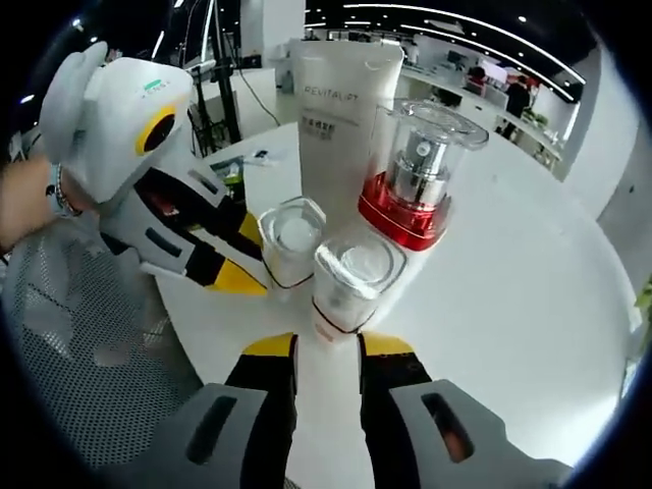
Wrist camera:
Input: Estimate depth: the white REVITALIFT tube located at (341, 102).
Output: 8.1 cm.
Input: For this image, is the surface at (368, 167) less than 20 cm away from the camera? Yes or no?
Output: Yes.
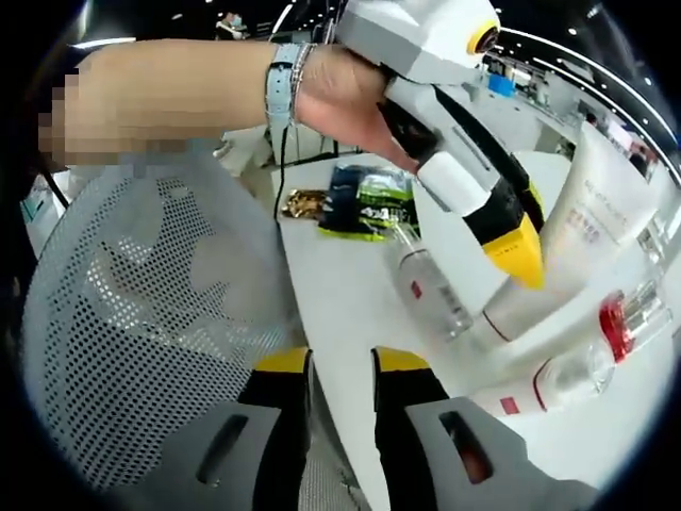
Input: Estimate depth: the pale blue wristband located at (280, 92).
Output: 10.6 cm.
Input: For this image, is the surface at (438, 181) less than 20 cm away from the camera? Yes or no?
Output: Yes.
